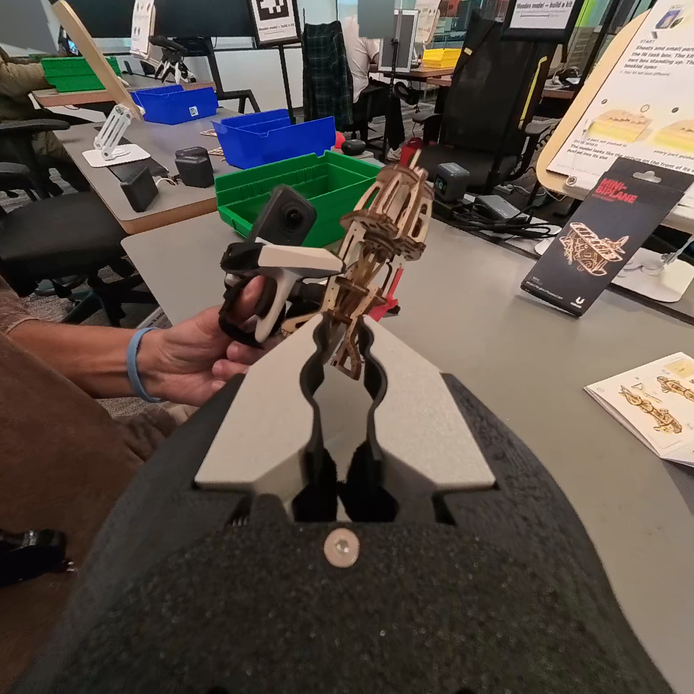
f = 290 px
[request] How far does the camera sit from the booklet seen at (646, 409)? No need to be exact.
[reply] Somewhere near 32 cm.
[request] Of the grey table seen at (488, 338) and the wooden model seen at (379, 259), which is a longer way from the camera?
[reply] It would be the grey table.
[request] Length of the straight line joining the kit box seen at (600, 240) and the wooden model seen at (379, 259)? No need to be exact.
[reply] About 43 cm.
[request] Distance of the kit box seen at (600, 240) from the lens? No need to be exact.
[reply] Close to 41 cm.
